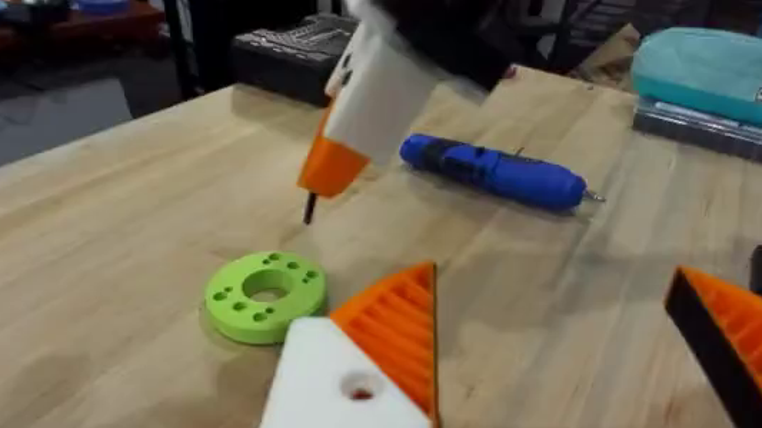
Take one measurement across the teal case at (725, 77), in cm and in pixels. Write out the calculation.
True size ≈ 11.6 cm
Opposite edges: (718, 113), (735, 33)
Size in pixels = √((735 - 718)² + (113 - 33)²) = 82 px
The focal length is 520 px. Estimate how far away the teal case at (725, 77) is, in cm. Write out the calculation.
Distance from the camera = focal length × true size / size in pixels = 520 × 11.6 / 82 = 73.6 cm
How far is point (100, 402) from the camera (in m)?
0.326
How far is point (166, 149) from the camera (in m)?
0.587
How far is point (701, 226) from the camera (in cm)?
56.0
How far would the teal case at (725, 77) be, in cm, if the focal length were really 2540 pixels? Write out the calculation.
Distance from the camera = focal length × true size / size in pixels = 2540 × 11.6 / 82 = 359.3 cm
